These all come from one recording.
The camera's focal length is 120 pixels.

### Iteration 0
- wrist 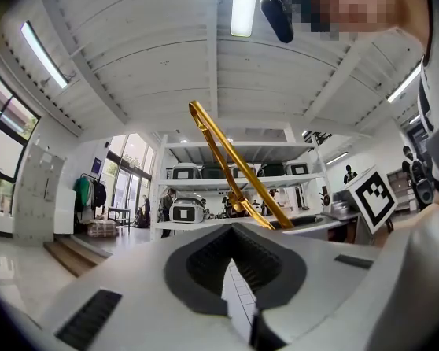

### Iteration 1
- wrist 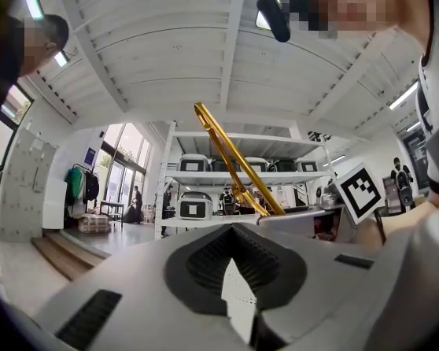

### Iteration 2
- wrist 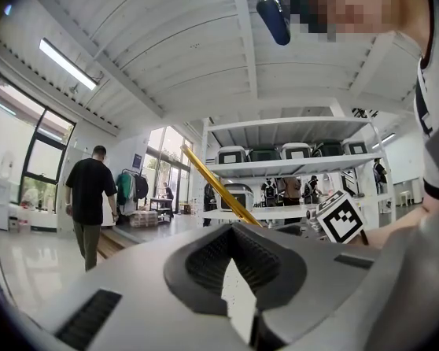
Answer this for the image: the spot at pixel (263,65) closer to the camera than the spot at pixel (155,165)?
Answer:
yes
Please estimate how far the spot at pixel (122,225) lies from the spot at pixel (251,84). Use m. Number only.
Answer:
3.93
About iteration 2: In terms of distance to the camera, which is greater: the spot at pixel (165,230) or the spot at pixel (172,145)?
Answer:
spot at pixel (172,145)
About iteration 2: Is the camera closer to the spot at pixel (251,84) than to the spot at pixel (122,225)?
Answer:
yes
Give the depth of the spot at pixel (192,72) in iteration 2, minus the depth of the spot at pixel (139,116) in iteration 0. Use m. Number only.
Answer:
-0.62
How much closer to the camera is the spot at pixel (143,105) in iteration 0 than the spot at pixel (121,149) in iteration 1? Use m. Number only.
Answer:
1.98
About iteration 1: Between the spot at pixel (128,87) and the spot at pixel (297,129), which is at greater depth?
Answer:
spot at pixel (297,129)
